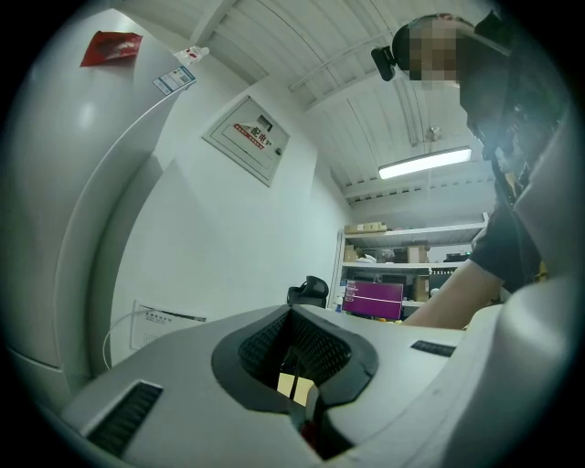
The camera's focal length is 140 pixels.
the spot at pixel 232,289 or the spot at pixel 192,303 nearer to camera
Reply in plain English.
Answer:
It looks like the spot at pixel 192,303 is nearer.
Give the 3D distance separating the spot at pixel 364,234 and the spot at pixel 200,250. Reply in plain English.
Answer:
About 191.2 cm apart.
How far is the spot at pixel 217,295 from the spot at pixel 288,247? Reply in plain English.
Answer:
My estimate is 53.2 cm.
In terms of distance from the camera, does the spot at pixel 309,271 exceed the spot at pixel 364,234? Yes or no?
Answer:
no
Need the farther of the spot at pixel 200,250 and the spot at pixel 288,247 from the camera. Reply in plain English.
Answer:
My answer is the spot at pixel 288,247.
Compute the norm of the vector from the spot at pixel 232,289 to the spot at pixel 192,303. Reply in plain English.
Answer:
It's about 19.9 cm.
